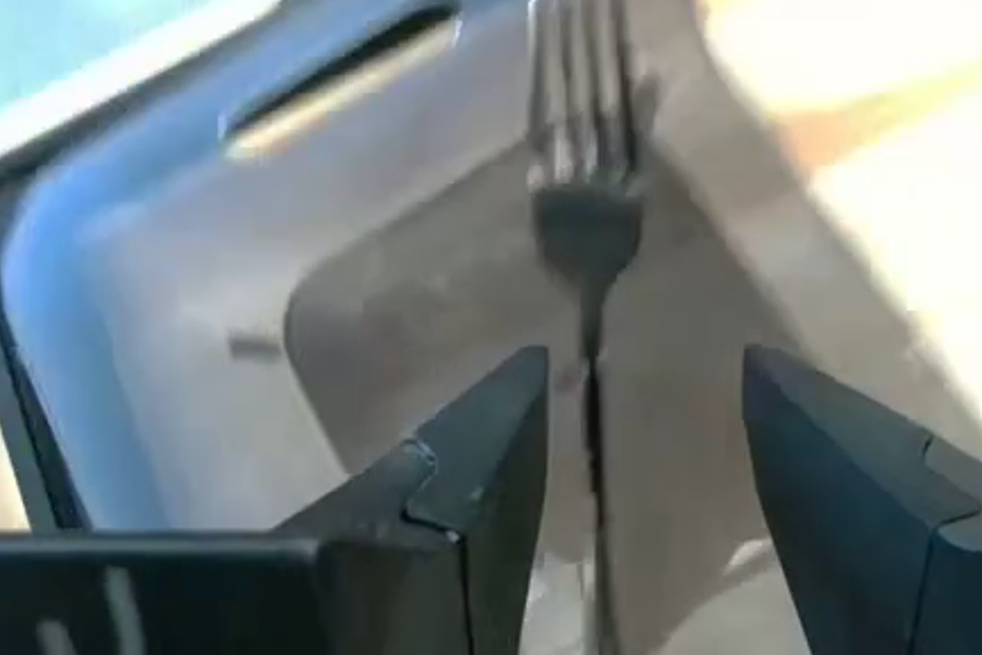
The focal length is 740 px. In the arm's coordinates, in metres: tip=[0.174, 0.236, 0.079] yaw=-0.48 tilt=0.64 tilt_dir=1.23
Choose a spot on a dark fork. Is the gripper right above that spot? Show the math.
Dark fork: at (588, 98)
Spot straight below the gripper: (658, 419)
Gap right in the picture ≈ -0.019 m
Gap up in the picture ≈ 0.093 m
Picture right, in the arm's axes = (cos(yaw), sin(yaw)) = (cos(-0.48), sin(-0.48)) = (0.887, -0.462)
Picture up, in the arm's axes = (-sin(yaw), cos(yaw)) = (0.462, 0.887)
Move = gap right × picture right + gap up × picture up = -0.019 × (0.887, -0.462) + 0.093 × (0.462, 0.887) = (0.026, 0.091) m
Goal = tip + move = (0.174, 0.236) + (0.026, 0.091) = (0.200, 0.327) m
Length of the move = √(0.026² + 0.091²) = 0.095 m
Lined up (within 0.02 m)? 0.095 ≥ 0.02, so no
